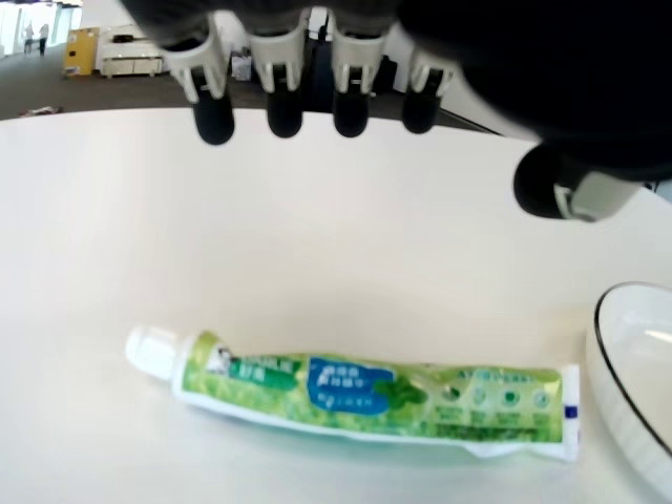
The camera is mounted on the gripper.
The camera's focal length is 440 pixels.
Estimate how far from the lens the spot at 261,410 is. Roughly 0.126 m.
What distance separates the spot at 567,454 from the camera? Roughly 0.136 m.
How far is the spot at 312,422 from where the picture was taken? Roughly 0.127 m.
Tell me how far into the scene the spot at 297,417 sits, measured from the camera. Roughly 0.126 m.
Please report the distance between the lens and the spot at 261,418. Roughly 0.127 m.
